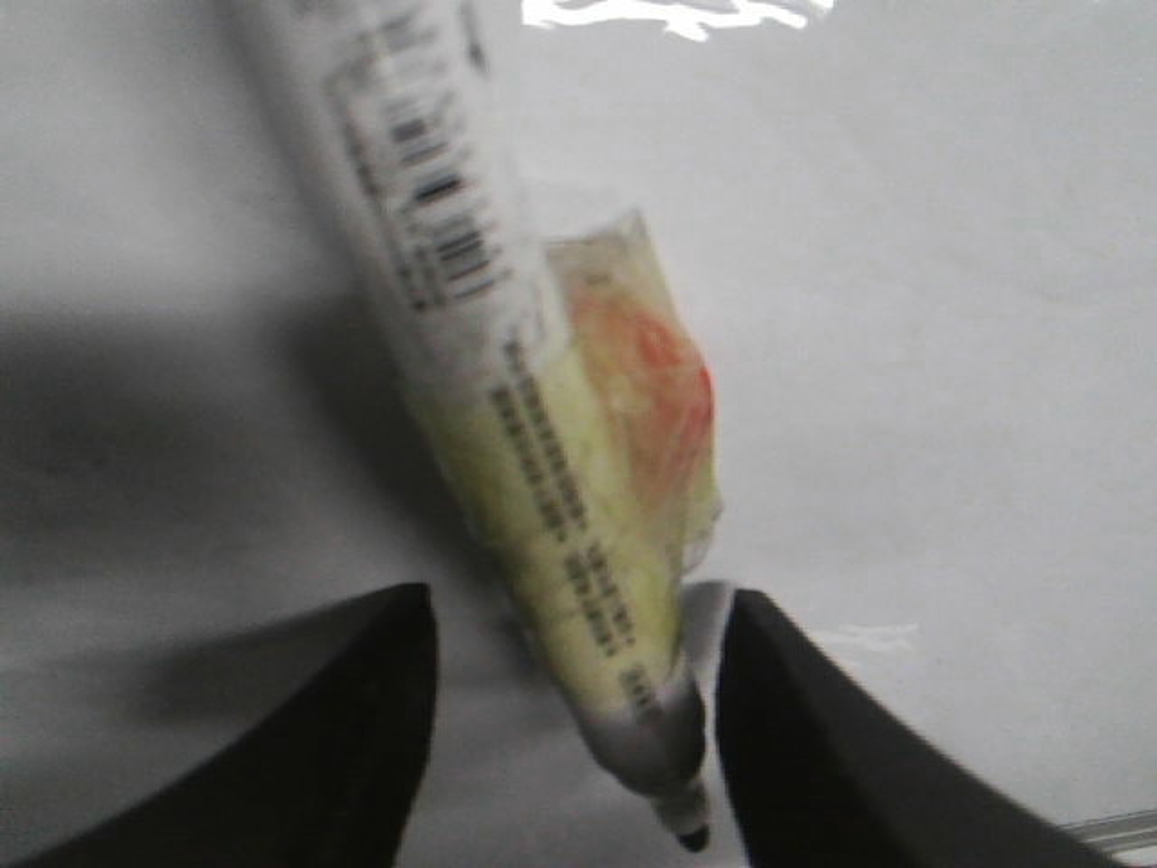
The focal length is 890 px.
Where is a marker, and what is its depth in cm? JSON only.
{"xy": [380, 82], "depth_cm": 6.4}
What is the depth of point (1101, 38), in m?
0.093
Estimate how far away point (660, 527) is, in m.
0.091
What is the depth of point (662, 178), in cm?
9.3
